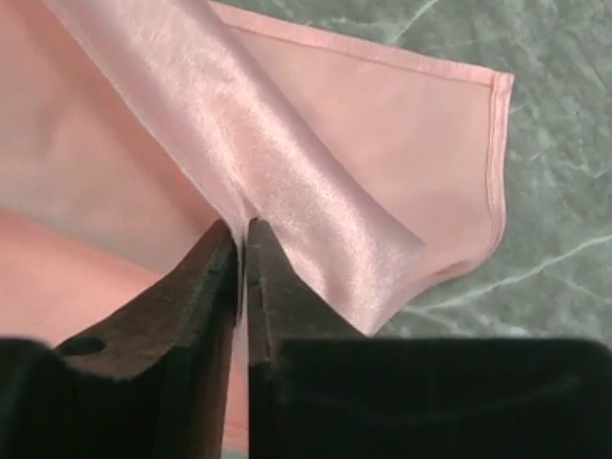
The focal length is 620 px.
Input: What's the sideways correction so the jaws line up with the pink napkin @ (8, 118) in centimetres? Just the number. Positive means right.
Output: -8
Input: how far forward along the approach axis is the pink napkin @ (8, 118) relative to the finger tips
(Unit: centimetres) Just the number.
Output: 6
